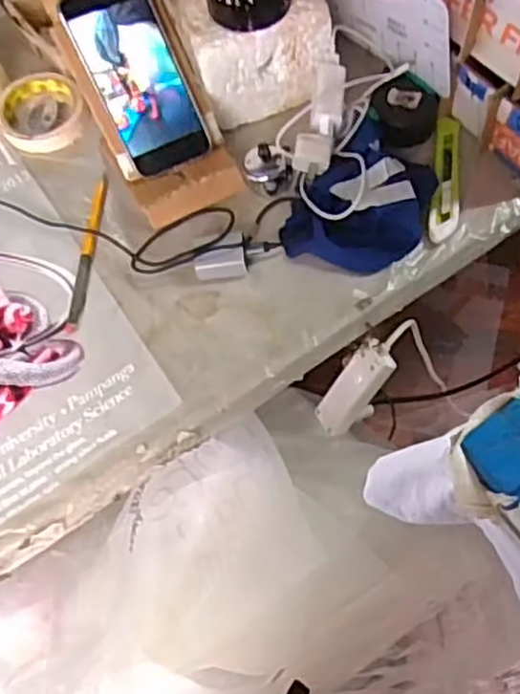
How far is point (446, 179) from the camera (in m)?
0.734
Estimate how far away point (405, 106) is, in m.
0.739
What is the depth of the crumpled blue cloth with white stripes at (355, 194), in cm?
71.1
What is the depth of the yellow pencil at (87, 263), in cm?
71.8
